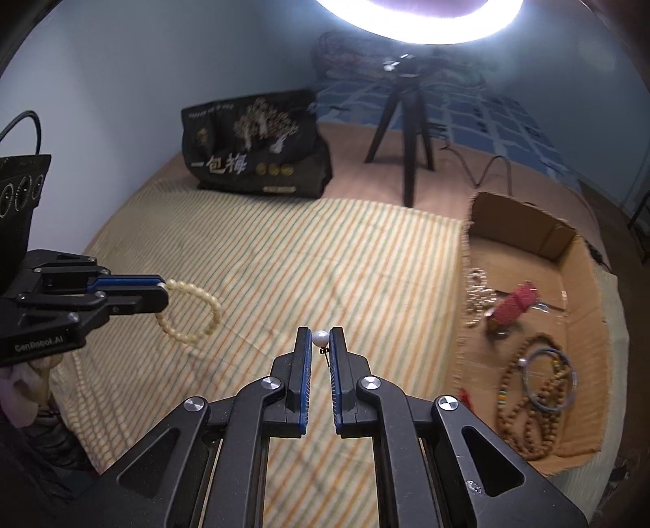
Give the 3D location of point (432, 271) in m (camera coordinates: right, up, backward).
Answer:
(0.116, -0.001, -0.240)

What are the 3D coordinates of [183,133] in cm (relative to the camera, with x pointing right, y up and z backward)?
(-21.8, 21.9, -31.4)

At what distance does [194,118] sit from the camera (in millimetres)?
294

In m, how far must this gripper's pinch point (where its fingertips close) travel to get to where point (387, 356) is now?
0.10

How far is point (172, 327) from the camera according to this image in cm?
23.6

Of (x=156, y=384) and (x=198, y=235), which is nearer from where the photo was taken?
(x=156, y=384)

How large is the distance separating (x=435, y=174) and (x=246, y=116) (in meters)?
0.30

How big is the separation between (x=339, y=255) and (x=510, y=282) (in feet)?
0.64

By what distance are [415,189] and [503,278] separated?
0.593 ft

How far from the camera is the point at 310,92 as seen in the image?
0.765 ft

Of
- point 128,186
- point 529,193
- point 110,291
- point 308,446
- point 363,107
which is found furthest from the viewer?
point 363,107

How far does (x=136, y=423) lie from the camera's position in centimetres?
17.2

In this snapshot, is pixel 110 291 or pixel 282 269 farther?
pixel 282 269

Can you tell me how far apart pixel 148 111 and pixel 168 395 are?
22.58 inches

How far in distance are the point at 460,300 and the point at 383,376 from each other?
8.7 centimetres

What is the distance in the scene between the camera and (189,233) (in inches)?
12.58

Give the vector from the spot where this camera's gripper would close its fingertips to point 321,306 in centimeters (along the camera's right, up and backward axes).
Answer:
(0.1, 0.3, -10.5)

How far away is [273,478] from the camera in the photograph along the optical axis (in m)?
0.15

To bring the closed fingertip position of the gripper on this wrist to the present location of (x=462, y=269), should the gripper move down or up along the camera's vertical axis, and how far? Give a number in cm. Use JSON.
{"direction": "up", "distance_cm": 3.7}

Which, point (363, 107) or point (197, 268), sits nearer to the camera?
point (197, 268)

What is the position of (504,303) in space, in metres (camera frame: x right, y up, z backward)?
(0.145, -0.026, -0.157)

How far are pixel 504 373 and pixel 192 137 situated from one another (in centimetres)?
49.3

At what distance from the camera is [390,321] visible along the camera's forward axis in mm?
216

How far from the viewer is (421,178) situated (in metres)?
0.35

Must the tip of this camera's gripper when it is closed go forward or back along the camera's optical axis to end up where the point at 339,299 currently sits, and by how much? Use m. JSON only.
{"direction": "forward", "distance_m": 0.106}

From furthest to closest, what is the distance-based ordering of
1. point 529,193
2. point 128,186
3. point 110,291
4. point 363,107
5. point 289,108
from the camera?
point 363,107
point 128,186
point 529,193
point 289,108
point 110,291

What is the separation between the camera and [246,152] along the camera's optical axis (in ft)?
1.01
